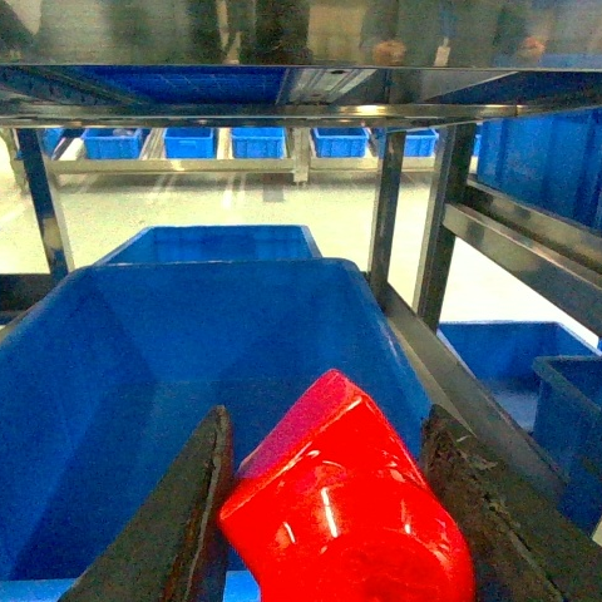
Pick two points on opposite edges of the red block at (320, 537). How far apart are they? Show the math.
Real size ≈ 2.9 cm
Endpoints: (256, 579), (420, 473)
Size in pixels = √((420 - 256)² + (579 - 473)²) = 195 px
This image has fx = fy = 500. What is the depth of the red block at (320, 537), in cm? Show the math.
Distance from the camera = focal length · real size / size in pixels = 500 · 2.9 / 195 = 7.4 cm
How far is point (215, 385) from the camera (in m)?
0.660
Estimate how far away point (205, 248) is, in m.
1.036
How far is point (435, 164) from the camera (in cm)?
94.9
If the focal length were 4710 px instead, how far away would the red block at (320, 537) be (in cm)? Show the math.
Distance from the camera = focal length · real size / size in pixels = 4710 · 2.9 / 195 = 70.0 cm
